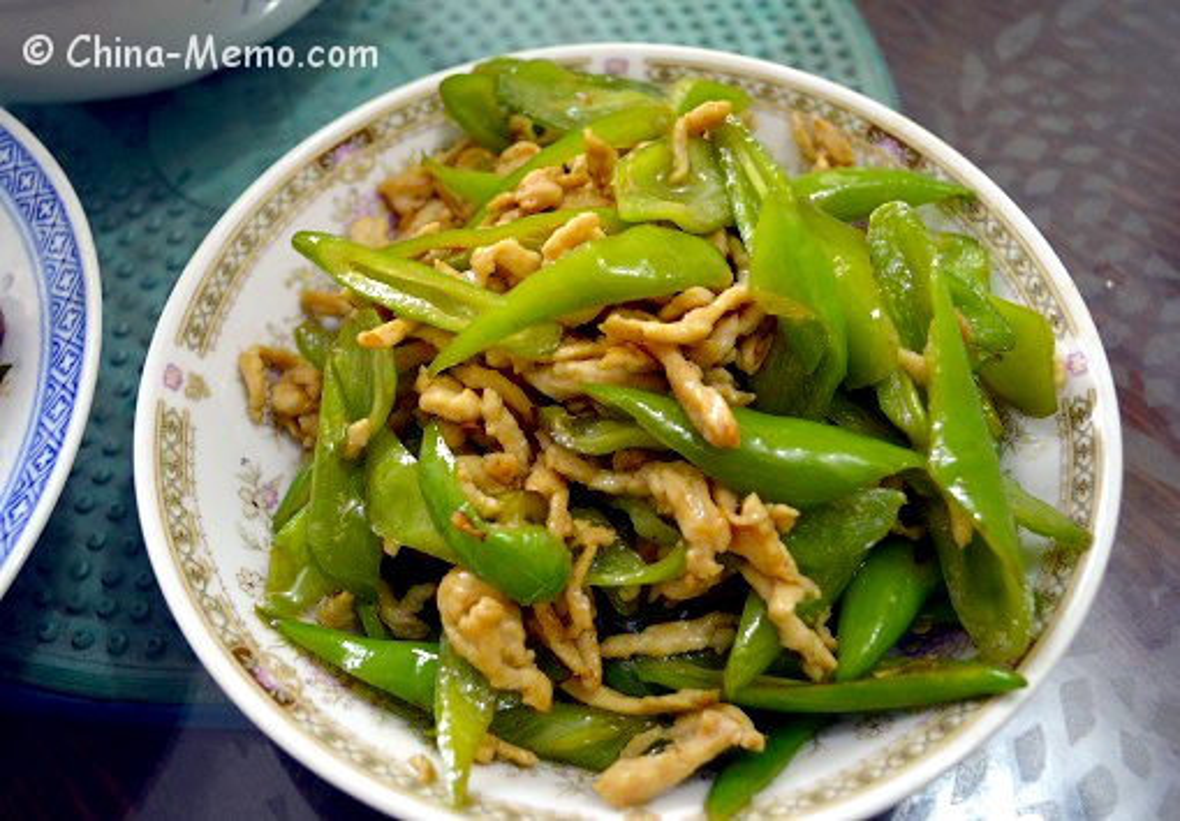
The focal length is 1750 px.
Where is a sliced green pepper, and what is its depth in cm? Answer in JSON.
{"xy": [979, 496], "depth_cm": 40.2}
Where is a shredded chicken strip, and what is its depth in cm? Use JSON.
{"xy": [679, 755], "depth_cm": 40.3}
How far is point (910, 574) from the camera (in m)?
0.42
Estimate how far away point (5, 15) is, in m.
0.51
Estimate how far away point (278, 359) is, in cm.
48.8
